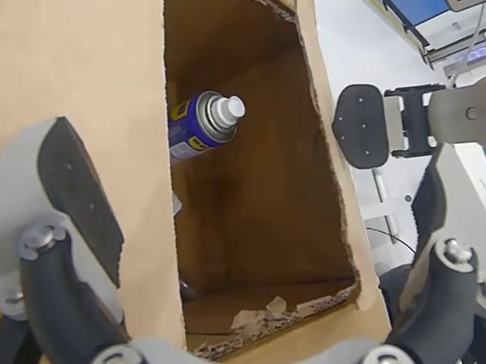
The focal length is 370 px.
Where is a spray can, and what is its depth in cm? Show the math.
Location: (202, 124)
Edges: (191, 97), (215, 148)
Size in pixels = √((215 - 191)² + (148 - 97)²) = 56 px
True size ≈ 4.4 cm
Distance from the camera = focal length × true size / size in pixels = 370 × 4.4 / 56 = 29.1 cm
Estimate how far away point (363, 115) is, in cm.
25.3
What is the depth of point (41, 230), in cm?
7.5
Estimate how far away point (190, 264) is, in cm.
34.8
